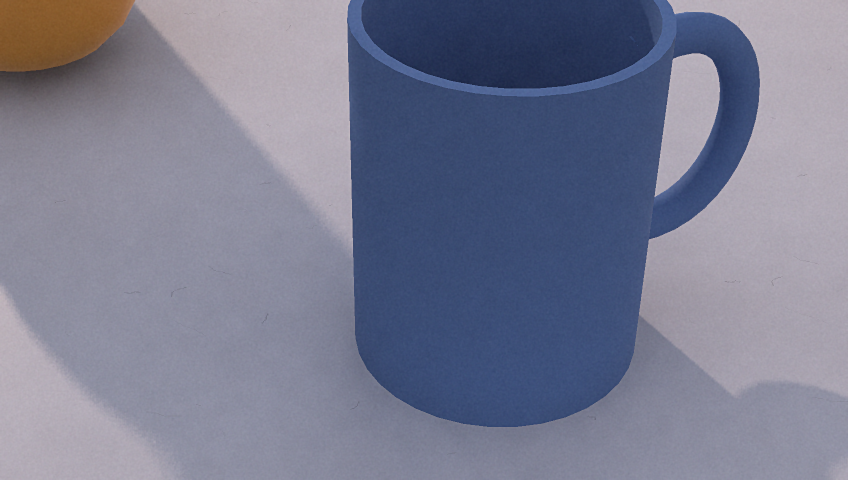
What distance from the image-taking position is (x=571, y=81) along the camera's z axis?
1.117ft

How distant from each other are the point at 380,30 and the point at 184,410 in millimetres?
101

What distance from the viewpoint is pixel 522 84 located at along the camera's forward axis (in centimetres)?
34.6

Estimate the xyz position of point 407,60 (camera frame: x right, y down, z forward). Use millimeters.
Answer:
(-4, -43, 333)

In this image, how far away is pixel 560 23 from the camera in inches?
13.12

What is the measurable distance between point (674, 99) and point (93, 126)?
186 mm

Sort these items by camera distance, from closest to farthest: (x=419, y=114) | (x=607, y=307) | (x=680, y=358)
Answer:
(x=419, y=114) < (x=607, y=307) < (x=680, y=358)

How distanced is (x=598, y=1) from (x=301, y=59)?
164mm

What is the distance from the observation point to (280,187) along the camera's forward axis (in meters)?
0.40

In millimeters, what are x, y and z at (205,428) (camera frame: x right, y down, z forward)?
(-51, 44, 322)

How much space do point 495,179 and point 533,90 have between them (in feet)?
0.07

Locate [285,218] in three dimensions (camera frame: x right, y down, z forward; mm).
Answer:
(-39, -6, 391)

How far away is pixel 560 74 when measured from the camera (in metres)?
0.34

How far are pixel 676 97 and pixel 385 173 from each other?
18.0cm

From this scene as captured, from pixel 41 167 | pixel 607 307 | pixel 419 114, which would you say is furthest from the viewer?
pixel 41 167

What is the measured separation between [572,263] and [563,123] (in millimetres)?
37

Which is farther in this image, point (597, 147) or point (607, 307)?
point (607, 307)

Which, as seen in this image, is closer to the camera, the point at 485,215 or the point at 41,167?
the point at 485,215

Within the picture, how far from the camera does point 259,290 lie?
0.36m

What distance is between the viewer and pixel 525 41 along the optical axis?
0.34m

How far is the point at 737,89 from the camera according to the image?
33.8 centimetres

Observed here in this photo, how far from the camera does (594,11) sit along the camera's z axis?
0.33 metres

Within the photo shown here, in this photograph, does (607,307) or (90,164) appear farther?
(90,164)
